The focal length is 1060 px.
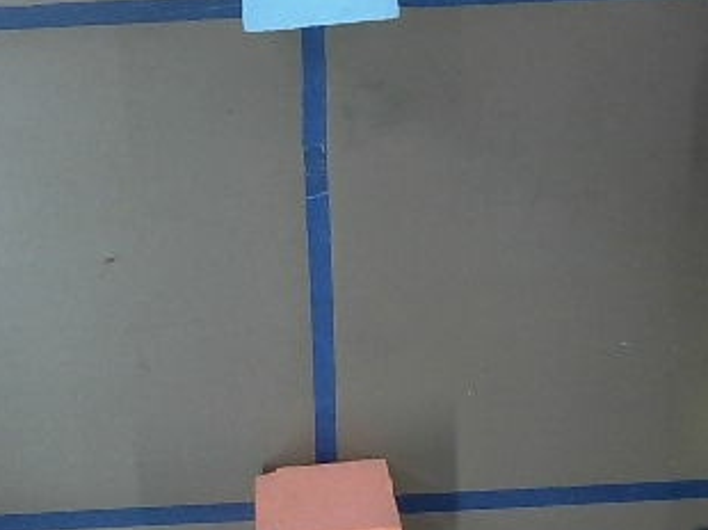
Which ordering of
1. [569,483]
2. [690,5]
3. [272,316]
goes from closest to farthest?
[690,5] < [272,316] < [569,483]

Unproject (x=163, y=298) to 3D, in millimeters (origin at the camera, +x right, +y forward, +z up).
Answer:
(-86, 476, -15)

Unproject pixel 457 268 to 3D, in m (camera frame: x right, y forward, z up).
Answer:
(0.046, 0.482, -0.001)

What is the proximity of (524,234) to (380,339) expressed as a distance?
8.0 centimetres

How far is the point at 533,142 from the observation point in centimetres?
46.5

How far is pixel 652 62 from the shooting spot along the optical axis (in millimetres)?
457

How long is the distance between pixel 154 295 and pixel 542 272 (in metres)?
0.175

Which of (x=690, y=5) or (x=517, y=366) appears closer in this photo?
(x=690, y=5)

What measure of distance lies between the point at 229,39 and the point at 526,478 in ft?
0.820

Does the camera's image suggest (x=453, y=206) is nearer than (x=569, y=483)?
Yes

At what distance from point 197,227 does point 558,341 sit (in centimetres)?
17.3

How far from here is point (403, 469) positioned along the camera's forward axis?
1.686 ft

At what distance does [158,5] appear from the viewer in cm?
43.2

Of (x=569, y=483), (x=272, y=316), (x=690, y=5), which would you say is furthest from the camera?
(x=569, y=483)

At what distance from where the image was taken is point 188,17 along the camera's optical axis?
435 mm

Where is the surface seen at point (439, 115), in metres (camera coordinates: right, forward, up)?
(0.037, 0.457, 0.065)

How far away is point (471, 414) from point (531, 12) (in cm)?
18.7

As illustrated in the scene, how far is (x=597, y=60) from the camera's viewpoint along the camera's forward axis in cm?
45.5

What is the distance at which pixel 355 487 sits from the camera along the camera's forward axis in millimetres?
487

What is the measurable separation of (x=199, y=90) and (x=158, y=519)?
0.684ft

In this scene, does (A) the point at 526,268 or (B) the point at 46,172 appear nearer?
(B) the point at 46,172

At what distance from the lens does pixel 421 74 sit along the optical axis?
451 millimetres

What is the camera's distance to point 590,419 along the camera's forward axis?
512 mm
